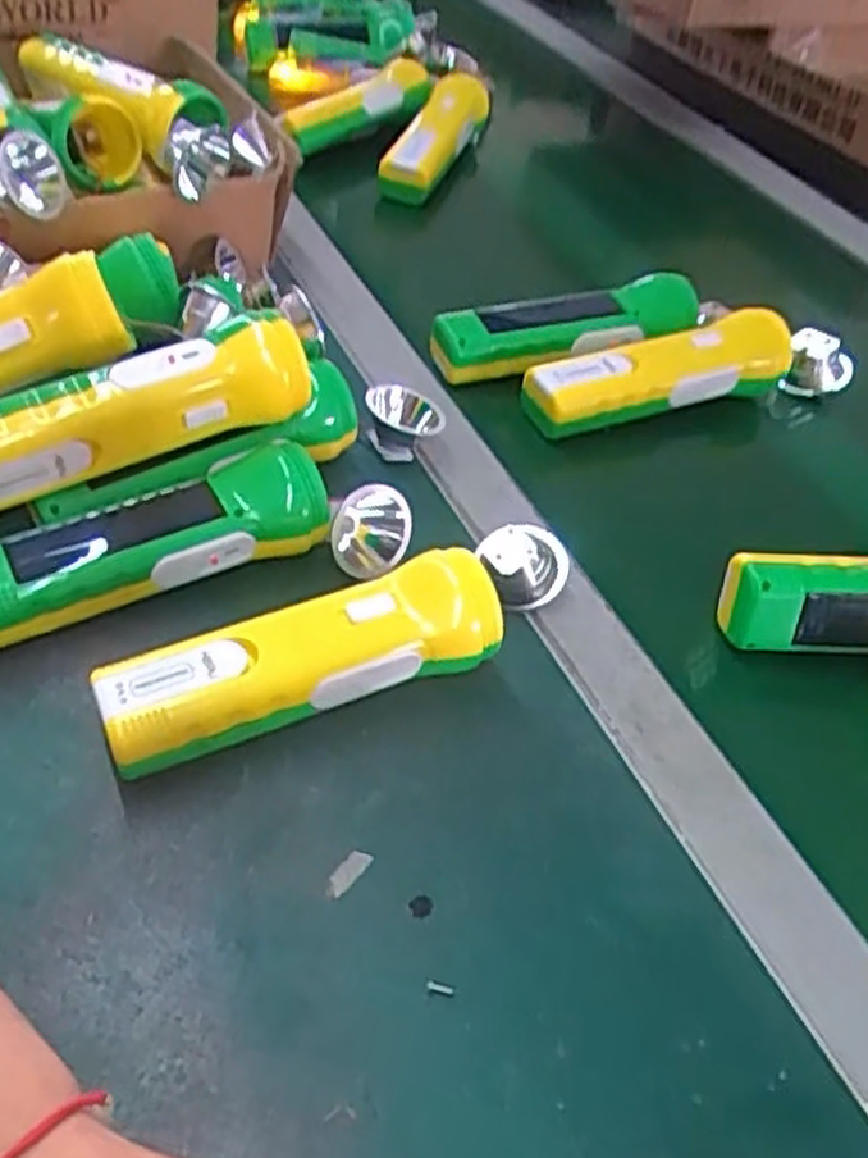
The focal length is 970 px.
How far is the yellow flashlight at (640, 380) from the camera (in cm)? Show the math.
Endpoints: (525, 413), (791, 339)
True size ≈ 16.5 cm
Size in pixels = √((791 − 525)² + (413 − 339)²) = 276 px
Distance = focal length × true size ÷ size in pixels = 970 × 16.5 ÷ 276 = 58.0 cm
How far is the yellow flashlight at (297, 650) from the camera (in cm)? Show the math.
Endpoints: (102, 728), (499, 595)
True size ≈ 17.0 cm
Size in pixels = √((499 − 102)² + (728 − 595)²) = 419 px
Distance = focal length × true size ÷ size in pixels = 970 × 17.0 ÷ 419 = 39.4 cm
